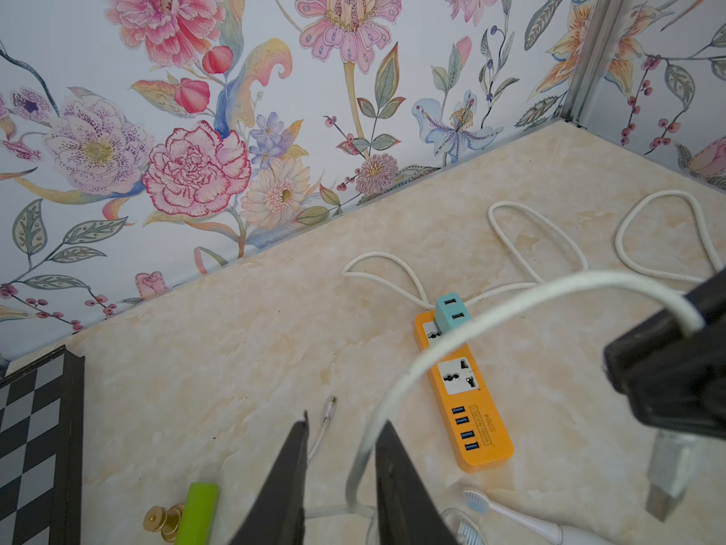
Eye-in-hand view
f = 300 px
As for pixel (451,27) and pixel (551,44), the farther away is pixel (551,44).
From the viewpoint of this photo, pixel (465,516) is 29 centimeters away.
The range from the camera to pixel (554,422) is 33 centimeters.
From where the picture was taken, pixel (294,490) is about 7 centimeters away.
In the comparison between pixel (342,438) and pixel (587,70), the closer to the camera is pixel (342,438).
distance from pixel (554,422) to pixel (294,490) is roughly 35 centimeters
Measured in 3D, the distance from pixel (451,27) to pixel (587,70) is 35 centimeters.
